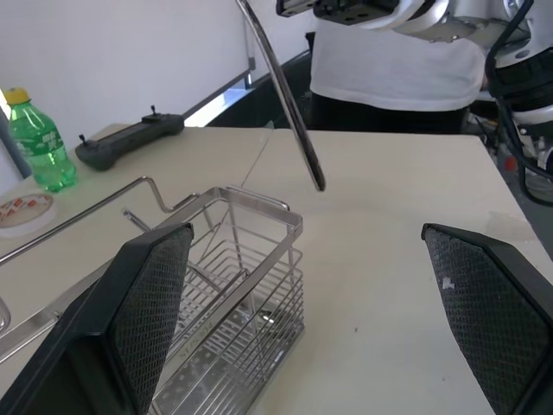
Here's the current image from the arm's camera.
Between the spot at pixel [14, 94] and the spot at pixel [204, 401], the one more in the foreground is the spot at pixel [204, 401].
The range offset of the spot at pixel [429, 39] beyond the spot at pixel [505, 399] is 0.192 m.
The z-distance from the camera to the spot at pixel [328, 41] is 0.780 m.
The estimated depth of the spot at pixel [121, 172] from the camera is 0.608 m.
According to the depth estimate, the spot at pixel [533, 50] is 0.247 m from the camera.
